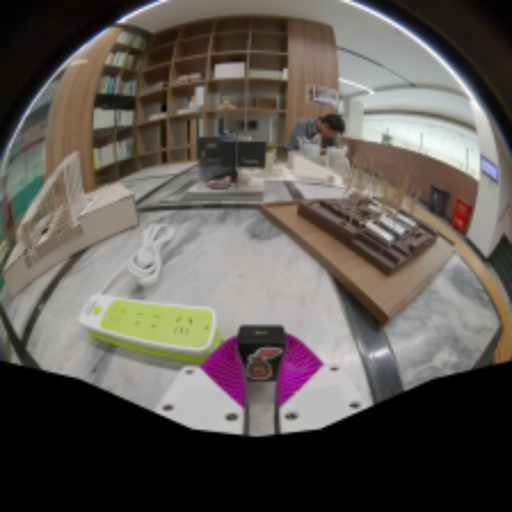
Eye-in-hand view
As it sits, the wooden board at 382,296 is two centimetres tall.
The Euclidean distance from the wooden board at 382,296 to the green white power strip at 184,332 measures twenty-nine centimetres.
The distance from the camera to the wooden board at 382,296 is twenty-seven centimetres.
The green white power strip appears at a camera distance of nineteen centimetres.
